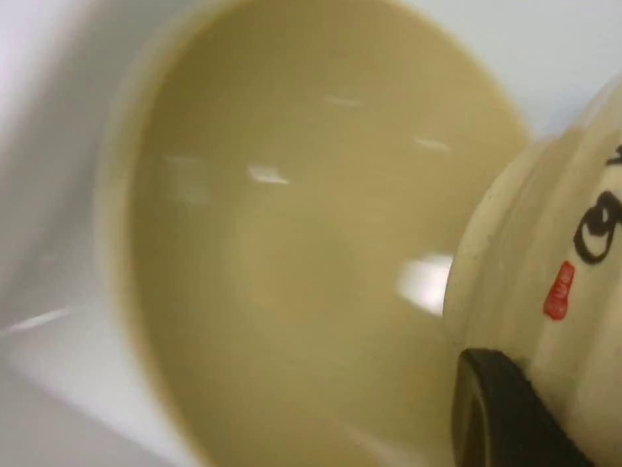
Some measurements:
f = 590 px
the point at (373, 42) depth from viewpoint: 26 centimetres.
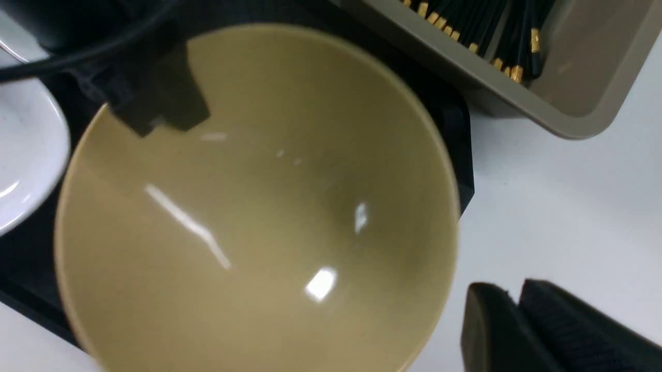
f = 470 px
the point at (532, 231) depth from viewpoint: 38 centimetres.
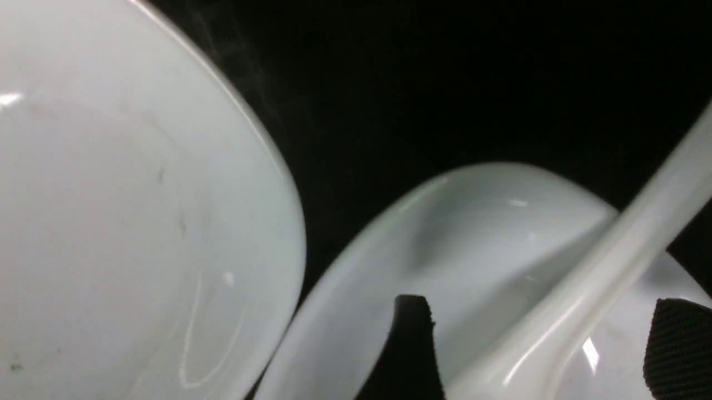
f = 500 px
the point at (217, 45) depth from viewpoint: 14 centimetres.
